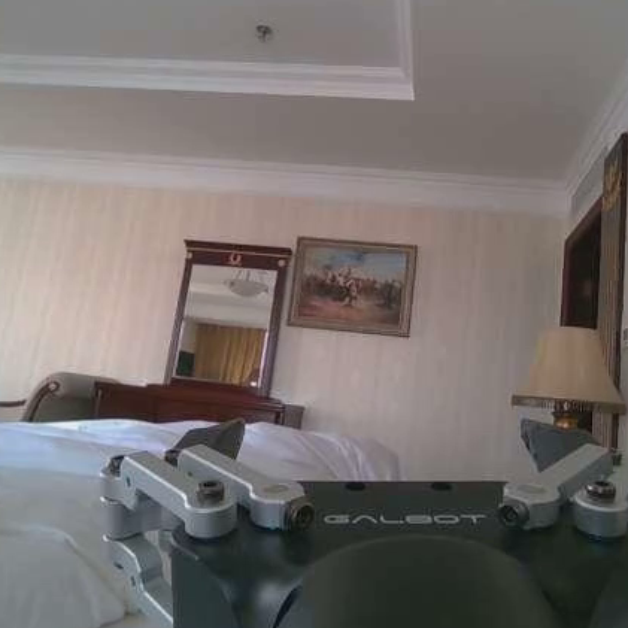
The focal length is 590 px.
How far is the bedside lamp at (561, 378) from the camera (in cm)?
224.1
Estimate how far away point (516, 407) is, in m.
3.519
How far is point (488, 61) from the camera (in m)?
2.618
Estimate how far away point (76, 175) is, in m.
4.222
